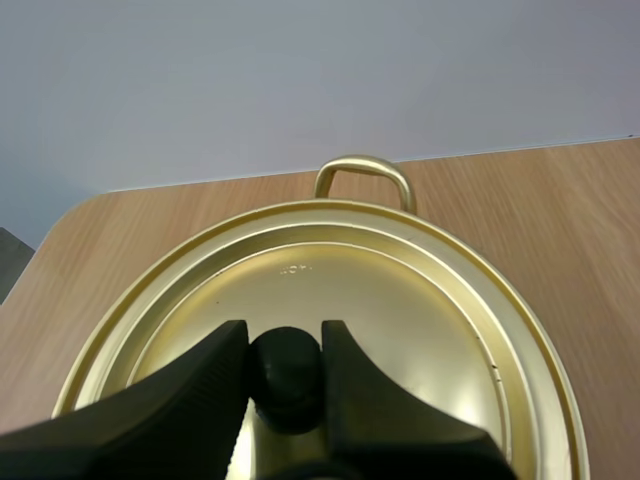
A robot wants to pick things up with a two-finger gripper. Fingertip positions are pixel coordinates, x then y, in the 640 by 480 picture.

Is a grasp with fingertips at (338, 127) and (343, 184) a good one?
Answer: No

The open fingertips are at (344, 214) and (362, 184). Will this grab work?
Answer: Yes

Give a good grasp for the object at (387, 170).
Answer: [[353, 222], [378, 183]]

